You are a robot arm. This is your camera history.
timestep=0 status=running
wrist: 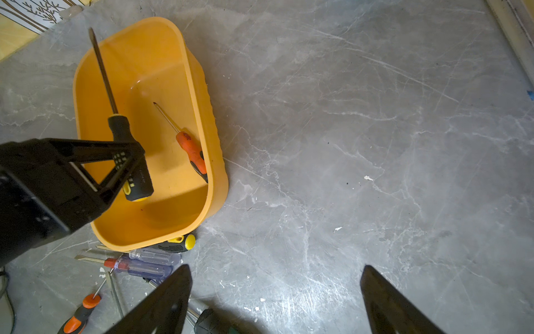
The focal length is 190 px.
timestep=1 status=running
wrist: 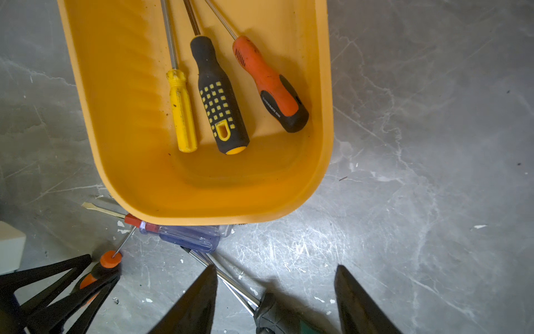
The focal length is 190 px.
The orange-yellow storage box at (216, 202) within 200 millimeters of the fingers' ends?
Yep
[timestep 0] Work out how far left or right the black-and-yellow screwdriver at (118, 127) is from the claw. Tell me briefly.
Probably 178 millimeters to the left.
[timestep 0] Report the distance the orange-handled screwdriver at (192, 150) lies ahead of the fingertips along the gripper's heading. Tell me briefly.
Close to 174 millimeters.
